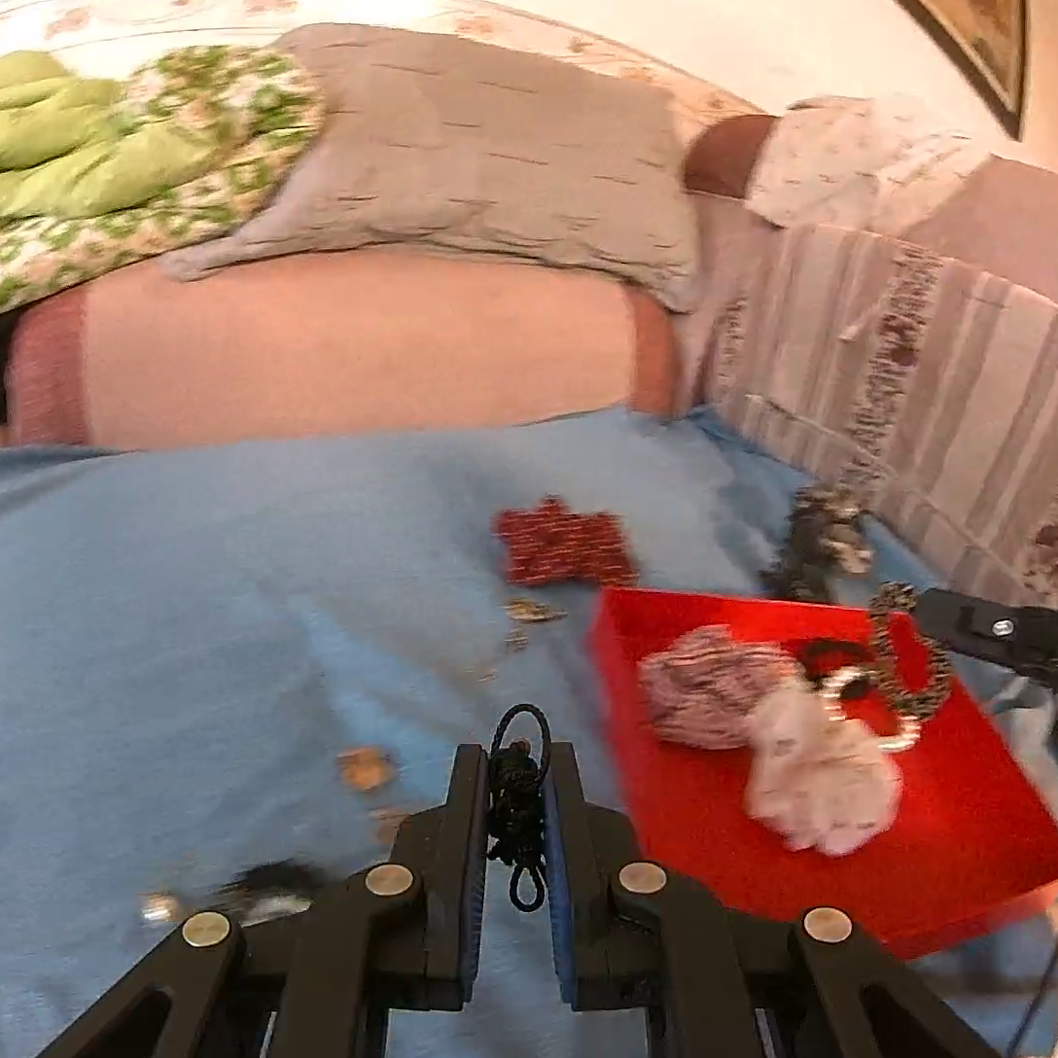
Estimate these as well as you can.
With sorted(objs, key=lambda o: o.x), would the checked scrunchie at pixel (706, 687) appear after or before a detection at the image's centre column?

After

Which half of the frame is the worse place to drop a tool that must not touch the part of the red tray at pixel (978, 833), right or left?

Right

